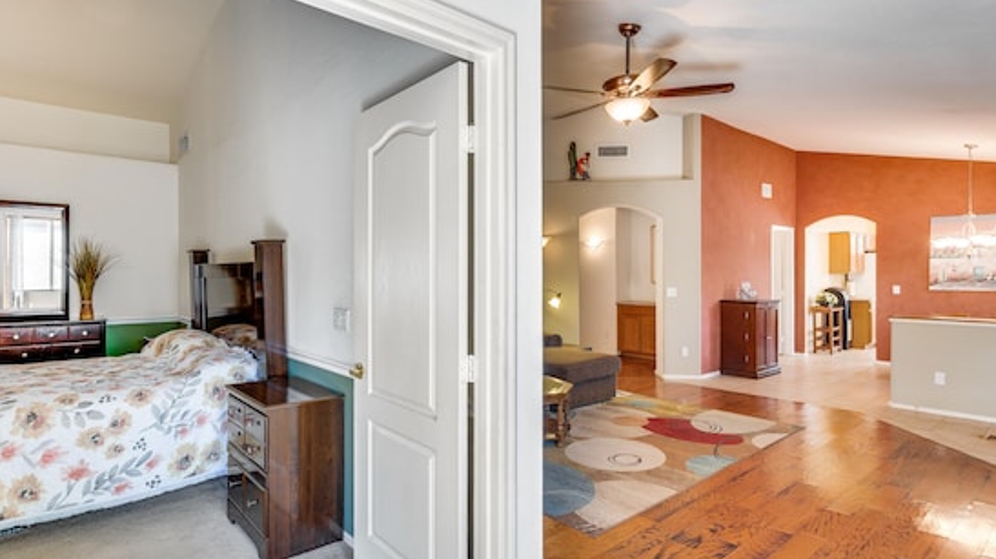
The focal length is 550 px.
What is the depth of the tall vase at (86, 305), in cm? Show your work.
Edge pixels: (86, 288), (87, 320)
Actual span ≈ 31.5 cm
Span in the image = sqrt((87 - 86)^2 + (320 - 288)^2) = 32 px
Depth = focal length * actual span / span in the image = 550 * 31.5 / 32 = 541.4 cm
